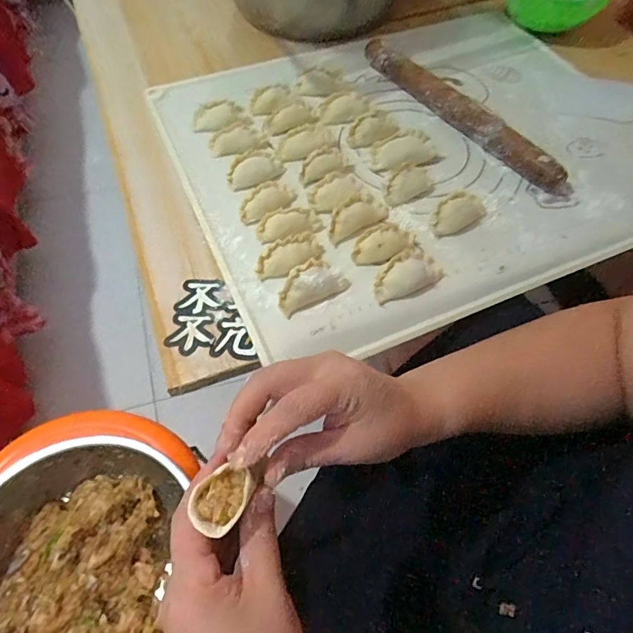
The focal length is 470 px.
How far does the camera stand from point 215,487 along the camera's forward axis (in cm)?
24.7

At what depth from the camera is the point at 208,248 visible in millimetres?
414

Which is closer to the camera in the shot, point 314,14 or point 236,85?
point 236,85

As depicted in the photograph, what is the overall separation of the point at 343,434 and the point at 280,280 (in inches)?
6.51

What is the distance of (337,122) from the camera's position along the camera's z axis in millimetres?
508

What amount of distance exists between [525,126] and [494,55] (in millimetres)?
161

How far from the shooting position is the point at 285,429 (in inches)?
9.71

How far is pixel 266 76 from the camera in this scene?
55.8cm

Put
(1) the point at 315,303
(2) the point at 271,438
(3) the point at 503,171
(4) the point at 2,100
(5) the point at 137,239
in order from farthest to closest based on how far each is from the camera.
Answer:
1. (4) the point at 2,100
2. (3) the point at 503,171
3. (5) the point at 137,239
4. (1) the point at 315,303
5. (2) the point at 271,438

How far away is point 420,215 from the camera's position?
0.440 meters

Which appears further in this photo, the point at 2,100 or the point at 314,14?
the point at 2,100

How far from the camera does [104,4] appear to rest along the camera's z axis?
63.9cm

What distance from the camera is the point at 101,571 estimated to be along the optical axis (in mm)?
446

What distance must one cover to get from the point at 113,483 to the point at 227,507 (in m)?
0.312

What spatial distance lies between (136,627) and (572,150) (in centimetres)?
64.2

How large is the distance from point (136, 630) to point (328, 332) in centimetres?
33.2

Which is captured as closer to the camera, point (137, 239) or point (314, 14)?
point (137, 239)

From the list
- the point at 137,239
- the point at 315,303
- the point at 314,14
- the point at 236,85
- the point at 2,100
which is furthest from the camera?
the point at 2,100

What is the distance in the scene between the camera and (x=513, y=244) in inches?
17.02

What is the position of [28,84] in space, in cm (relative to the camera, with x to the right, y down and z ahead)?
(-76.0, -61.3, 123.3)

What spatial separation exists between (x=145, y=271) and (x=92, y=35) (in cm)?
37.7

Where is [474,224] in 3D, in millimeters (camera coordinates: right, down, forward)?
(147, -86, 435)

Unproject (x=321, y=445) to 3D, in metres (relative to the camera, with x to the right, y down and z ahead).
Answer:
(0.003, 0.074, 0.267)
